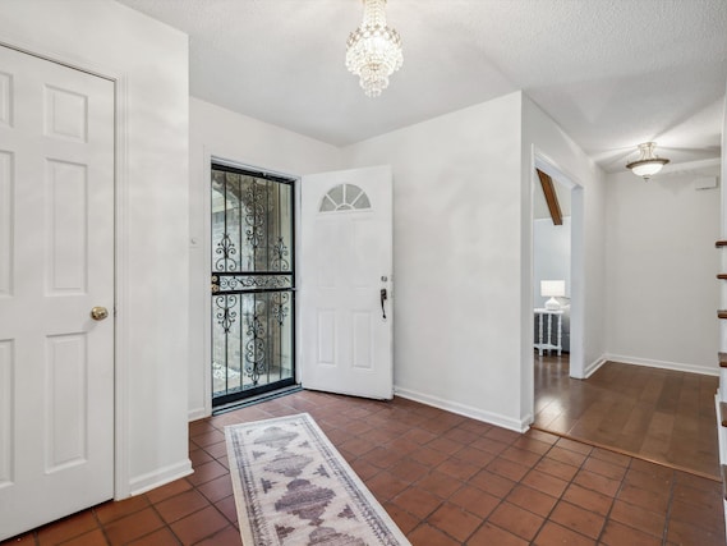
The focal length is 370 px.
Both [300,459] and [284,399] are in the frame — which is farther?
[284,399]

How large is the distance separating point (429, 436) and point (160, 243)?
7.18 ft

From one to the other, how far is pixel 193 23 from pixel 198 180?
117 cm

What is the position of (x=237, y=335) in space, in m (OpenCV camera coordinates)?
(-1.17, 0.58, 3.40)

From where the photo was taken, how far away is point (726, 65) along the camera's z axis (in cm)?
236

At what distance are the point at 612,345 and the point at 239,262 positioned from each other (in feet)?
16.1

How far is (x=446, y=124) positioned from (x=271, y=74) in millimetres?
1509

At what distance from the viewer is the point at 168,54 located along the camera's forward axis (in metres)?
2.07

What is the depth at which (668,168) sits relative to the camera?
4489 millimetres

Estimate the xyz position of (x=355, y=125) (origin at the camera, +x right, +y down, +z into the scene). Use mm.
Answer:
(-72, -1397, 3471)

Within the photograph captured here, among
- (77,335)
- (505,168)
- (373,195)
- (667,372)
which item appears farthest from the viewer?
(667,372)

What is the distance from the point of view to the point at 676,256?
4484 mm

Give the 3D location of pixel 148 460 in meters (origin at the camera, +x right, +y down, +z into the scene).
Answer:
(-1.16, 1.02, 1.99)

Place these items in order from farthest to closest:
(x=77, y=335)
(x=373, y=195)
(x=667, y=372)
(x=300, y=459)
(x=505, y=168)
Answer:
(x=667, y=372)
(x=373, y=195)
(x=505, y=168)
(x=300, y=459)
(x=77, y=335)

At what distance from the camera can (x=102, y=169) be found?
1.85 meters

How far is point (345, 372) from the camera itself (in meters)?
3.45

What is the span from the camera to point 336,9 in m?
1.90

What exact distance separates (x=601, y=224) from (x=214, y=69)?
478 centimetres

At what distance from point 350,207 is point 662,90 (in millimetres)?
2597

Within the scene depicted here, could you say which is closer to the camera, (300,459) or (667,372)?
(300,459)

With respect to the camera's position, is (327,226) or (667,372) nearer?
(327,226)

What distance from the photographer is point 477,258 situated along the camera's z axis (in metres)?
3.00

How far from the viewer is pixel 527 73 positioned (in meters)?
2.51
